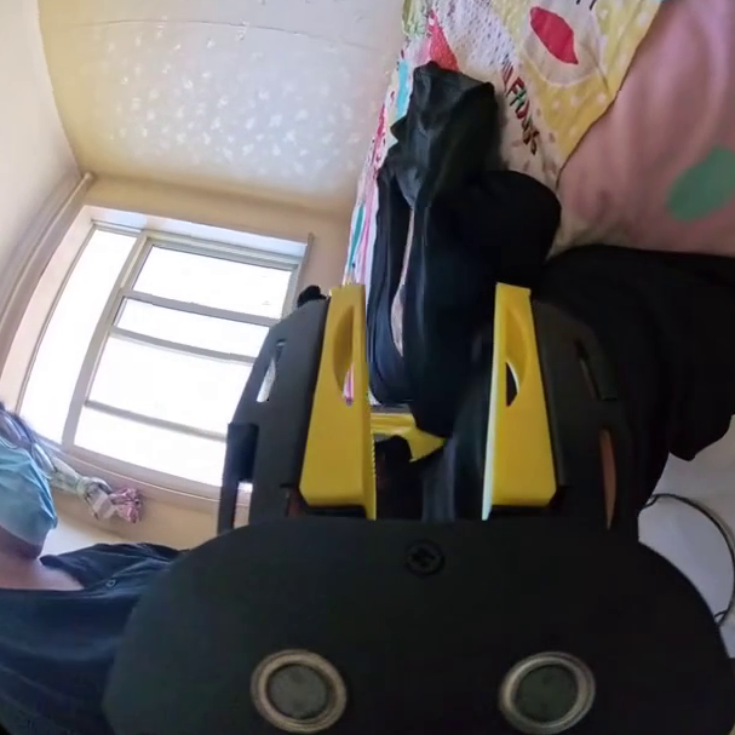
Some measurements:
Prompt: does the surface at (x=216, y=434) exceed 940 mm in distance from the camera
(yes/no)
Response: yes

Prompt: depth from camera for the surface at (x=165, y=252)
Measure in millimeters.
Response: 2152 mm

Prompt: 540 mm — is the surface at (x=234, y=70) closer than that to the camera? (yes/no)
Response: no

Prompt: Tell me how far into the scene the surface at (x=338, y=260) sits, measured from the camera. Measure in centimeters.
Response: 212 cm

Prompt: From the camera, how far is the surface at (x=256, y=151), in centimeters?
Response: 173 cm

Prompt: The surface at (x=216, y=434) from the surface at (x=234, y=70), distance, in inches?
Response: 77 in

